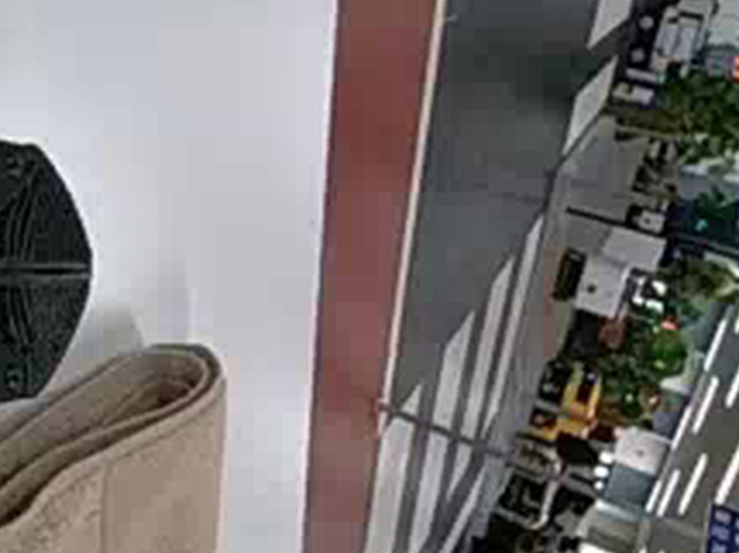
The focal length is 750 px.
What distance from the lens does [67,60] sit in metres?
0.277

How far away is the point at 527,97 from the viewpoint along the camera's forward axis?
4.730 meters

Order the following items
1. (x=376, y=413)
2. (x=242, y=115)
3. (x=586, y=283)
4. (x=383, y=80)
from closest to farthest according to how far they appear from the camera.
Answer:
(x=242, y=115) < (x=383, y=80) < (x=376, y=413) < (x=586, y=283)

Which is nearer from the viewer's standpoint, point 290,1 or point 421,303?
point 290,1

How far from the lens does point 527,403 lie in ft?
30.031

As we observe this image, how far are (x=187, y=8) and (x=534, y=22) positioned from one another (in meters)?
4.372

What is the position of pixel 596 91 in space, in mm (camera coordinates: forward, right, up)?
(7233, 2174, 1787)

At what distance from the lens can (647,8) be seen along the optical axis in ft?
28.906

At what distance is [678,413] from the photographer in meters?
13.455

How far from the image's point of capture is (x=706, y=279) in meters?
12.687

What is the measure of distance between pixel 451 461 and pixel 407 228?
3.145 m

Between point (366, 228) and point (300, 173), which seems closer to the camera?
point (300, 173)

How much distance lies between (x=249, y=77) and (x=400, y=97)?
8.406 ft

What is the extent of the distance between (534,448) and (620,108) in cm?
408.5

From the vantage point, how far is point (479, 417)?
6469 mm

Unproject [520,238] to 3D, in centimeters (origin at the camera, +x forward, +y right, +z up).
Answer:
(584.7, 116.9, 29.5)

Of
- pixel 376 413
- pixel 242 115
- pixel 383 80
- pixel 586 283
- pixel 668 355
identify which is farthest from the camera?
pixel 668 355

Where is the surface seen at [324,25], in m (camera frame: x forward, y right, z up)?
(0.437, -0.027, 0.148)

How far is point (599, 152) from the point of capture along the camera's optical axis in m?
8.090

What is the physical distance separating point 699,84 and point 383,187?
7242 mm

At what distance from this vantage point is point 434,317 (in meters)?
4.273

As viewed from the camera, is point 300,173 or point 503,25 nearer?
point 300,173

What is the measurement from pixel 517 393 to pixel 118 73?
8.051 metres
